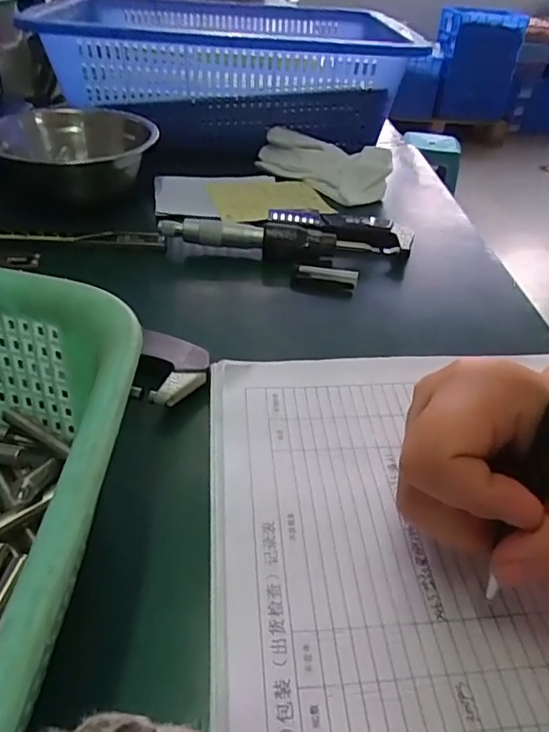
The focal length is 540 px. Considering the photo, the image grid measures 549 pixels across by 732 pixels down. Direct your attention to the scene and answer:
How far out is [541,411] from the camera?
0.568 ft

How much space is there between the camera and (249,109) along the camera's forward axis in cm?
48.4

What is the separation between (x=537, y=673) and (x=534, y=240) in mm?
2076

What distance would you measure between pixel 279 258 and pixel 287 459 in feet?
0.596

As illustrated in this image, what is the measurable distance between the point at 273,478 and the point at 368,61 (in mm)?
384

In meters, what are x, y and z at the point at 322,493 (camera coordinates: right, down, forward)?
(0.021, 0.054, 0.227)

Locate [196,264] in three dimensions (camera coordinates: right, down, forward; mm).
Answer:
(-56, -72, 389)

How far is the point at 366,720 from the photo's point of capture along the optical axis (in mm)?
162

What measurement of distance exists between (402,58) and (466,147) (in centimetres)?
226.2

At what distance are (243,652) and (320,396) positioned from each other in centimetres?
12.8

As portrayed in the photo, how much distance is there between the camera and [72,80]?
461 millimetres

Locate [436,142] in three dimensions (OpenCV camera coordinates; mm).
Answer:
(631, -865, 2081)

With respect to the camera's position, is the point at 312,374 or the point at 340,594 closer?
the point at 340,594

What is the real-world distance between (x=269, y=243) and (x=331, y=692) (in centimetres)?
28.1

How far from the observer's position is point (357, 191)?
1.514 feet

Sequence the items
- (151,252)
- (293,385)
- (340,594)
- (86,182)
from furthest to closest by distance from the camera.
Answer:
(86,182), (151,252), (293,385), (340,594)

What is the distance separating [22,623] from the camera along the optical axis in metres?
0.113

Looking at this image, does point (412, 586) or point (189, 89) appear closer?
point (412, 586)

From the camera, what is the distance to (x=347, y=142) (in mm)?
507

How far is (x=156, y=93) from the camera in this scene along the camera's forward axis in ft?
1.546

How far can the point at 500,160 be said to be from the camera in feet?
8.013

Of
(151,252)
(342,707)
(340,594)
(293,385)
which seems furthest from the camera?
(151,252)

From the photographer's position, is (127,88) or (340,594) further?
(127,88)
